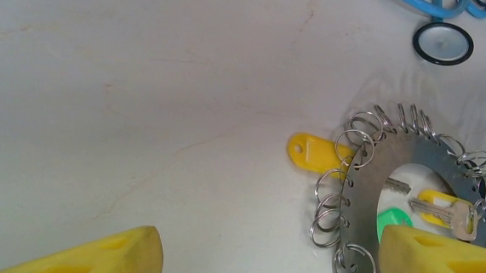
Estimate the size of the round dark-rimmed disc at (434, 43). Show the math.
Physical size: about 4.6 cm
Opposite edges: (413, 43), (472, 43)
Size in pixels = 472 - 413 = 59 px
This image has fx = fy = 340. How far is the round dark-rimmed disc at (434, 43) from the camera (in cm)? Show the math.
Distance = focal length * physical size / size in pixels = 340 * 4.6 / 59 = 26.5 cm
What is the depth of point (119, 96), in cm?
15.7
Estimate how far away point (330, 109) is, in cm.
21.4
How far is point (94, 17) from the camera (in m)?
0.164
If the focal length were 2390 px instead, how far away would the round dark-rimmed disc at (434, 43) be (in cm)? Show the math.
Distance = focal length * physical size / size in pixels = 2390 * 4.6 / 59 = 186.3 cm
